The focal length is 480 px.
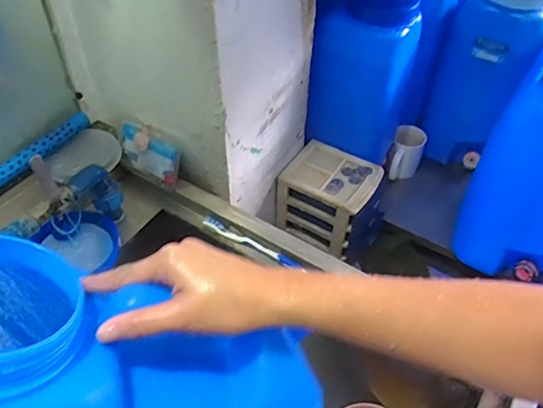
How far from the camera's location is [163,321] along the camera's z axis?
12.56 inches

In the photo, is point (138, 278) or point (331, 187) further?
point (331, 187)

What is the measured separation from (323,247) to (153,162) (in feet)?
1.36

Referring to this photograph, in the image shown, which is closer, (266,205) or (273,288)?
(273,288)

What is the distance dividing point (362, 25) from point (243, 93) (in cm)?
27.2

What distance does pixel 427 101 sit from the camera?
1.09 meters

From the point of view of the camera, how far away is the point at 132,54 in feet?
2.20

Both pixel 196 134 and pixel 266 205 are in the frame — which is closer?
pixel 196 134

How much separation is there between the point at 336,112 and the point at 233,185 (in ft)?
0.99

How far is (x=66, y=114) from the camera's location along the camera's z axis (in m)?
0.74

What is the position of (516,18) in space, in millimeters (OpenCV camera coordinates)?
(462, -348, 898)

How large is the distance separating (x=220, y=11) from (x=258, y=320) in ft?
1.24

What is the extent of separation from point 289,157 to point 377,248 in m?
0.26

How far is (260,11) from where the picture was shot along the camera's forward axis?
2.105 feet

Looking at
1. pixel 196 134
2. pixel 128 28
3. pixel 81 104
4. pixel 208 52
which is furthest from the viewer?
pixel 81 104

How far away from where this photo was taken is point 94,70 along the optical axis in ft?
2.51

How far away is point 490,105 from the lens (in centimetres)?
105.7

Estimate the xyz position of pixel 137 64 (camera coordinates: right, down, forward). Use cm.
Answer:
(-19.1, -19.9, 67.8)

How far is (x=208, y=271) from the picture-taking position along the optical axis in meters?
0.34

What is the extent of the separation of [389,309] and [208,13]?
389mm

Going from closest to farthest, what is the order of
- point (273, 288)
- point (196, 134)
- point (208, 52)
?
point (273, 288) < point (208, 52) < point (196, 134)

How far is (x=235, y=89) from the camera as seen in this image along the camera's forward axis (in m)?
0.64

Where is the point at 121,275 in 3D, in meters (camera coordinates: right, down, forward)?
(-0.108, 0.052, 0.345)
